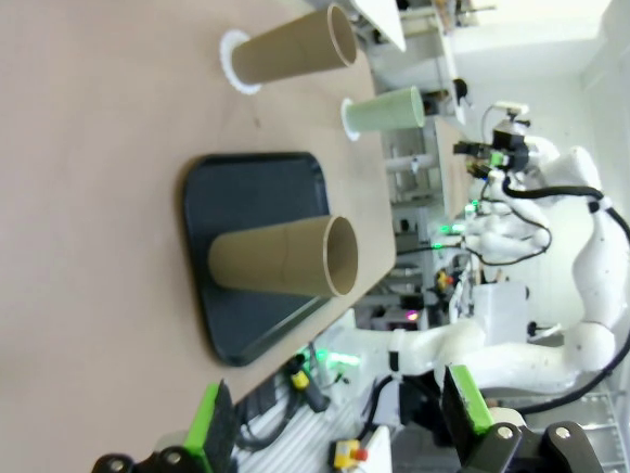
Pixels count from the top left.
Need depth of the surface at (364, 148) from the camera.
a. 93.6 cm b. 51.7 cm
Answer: a
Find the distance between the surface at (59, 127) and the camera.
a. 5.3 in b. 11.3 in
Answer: b
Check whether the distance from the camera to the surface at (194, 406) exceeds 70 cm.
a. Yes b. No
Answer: b
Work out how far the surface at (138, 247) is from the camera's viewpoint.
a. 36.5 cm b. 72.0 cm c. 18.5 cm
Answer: a
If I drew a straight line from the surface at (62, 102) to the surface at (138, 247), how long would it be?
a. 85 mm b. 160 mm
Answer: b
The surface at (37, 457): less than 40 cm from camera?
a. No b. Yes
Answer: b
